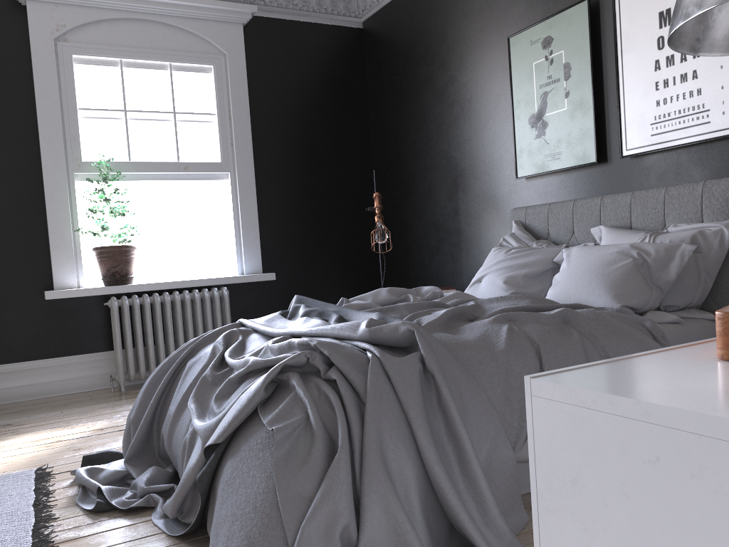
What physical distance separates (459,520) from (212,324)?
14.2 ft

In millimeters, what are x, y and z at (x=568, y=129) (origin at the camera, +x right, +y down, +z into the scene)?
(1406, -1076, 4353)

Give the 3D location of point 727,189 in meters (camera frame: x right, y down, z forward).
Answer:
(1.90, -0.51, 3.30)

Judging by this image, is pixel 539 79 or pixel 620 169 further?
pixel 539 79

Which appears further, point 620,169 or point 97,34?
point 97,34

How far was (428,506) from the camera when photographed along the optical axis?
2.04 meters

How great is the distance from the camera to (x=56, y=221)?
5.33 metres

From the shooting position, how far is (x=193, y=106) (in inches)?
232

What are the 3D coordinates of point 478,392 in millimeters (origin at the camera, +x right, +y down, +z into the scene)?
(418, 392, 2321)

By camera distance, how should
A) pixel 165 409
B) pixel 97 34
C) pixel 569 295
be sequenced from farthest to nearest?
pixel 97 34 > pixel 569 295 > pixel 165 409

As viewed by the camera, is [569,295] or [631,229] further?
[631,229]

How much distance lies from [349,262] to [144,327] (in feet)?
7.29

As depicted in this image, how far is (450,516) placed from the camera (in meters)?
1.99

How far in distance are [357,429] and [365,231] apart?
4954 millimetres

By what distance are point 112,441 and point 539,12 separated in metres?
4.11

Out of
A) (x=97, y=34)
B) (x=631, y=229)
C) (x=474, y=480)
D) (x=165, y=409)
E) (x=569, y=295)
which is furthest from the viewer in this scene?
(x=97, y=34)

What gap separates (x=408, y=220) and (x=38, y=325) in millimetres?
3518

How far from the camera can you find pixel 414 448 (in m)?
2.07

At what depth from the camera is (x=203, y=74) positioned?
5.95 meters

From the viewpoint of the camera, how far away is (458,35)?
17.7 feet

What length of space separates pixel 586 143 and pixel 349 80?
327cm

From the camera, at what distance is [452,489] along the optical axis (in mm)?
1992

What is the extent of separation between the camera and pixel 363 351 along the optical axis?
92.1 inches
